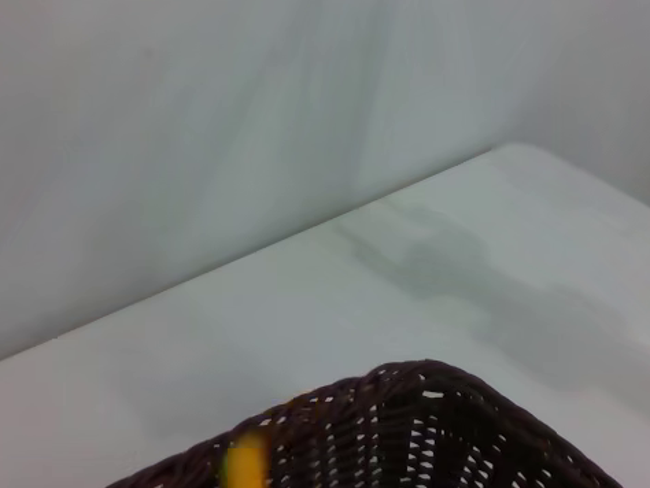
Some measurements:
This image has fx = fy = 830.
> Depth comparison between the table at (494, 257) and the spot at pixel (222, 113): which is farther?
table at (494, 257)
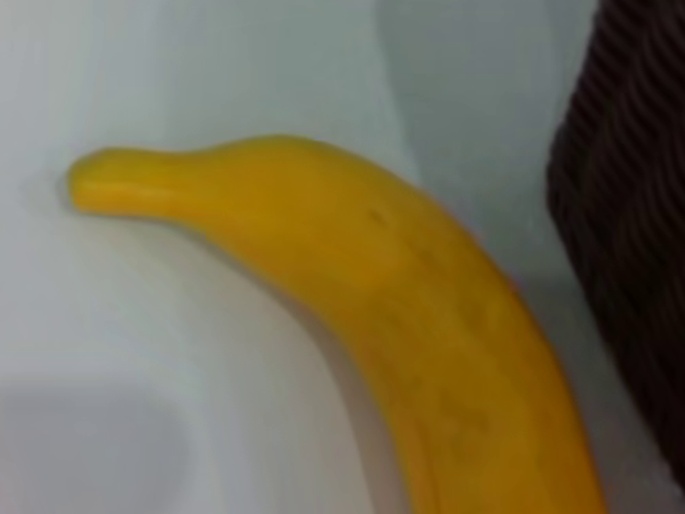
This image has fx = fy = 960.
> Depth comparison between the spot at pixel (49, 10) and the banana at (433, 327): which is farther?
spot at pixel (49, 10)
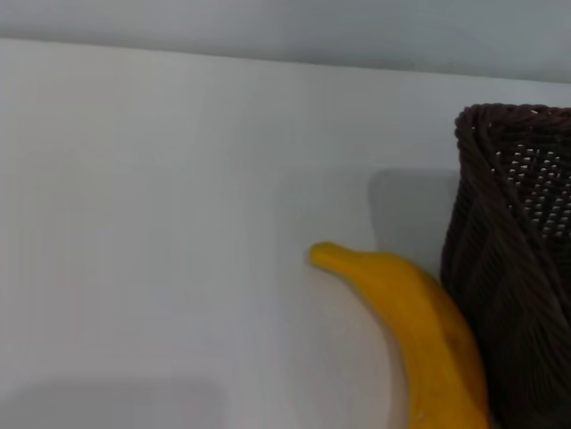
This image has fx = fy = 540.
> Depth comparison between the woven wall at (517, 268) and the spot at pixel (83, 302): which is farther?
spot at pixel (83, 302)
